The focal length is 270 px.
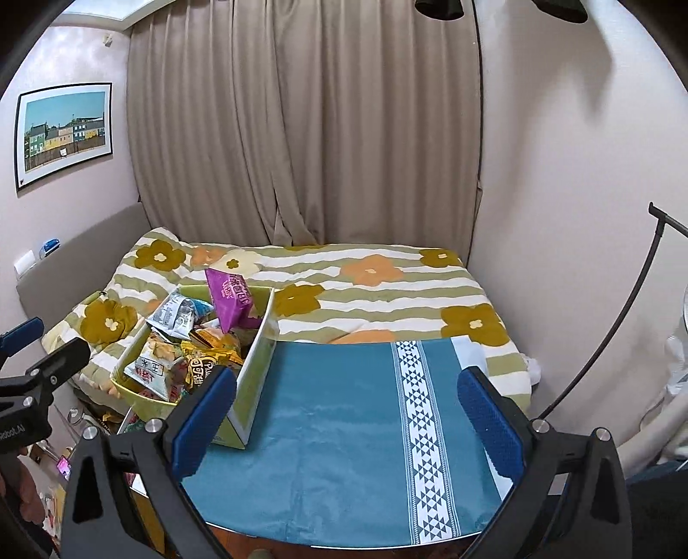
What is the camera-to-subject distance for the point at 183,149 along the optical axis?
1.219 m

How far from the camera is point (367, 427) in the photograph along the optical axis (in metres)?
0.407

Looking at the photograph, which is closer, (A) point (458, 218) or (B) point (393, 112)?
(B) point (393, 112)

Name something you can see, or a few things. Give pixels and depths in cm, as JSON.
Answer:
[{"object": "flowered quilt", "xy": [379, 293], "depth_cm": 108.5}, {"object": "bare teal cloth", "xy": [336, 413], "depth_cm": 43.1}, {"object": "box", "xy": [254, 379], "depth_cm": 40.5}]

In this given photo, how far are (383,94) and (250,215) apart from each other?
1.026 meters

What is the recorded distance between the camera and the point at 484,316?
89.5 cm

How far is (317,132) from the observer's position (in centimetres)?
120.9

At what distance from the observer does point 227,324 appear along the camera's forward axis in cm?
41.2

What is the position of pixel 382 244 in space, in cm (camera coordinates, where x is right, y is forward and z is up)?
(21.0, 145.8, 27.8)

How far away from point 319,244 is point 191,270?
29.67 inches

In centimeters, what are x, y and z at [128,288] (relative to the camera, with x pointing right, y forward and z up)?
(-103.2, 94.6, 2.8)

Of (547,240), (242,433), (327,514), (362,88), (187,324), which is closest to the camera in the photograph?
(327,514)

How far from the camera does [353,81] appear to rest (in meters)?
1.038

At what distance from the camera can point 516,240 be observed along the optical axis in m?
1.001

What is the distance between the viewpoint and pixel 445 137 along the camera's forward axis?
46.79 inches

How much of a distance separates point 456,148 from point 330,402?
1.426 meters

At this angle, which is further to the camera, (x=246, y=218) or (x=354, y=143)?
(x=246, y=218)

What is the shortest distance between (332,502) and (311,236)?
137.8cm
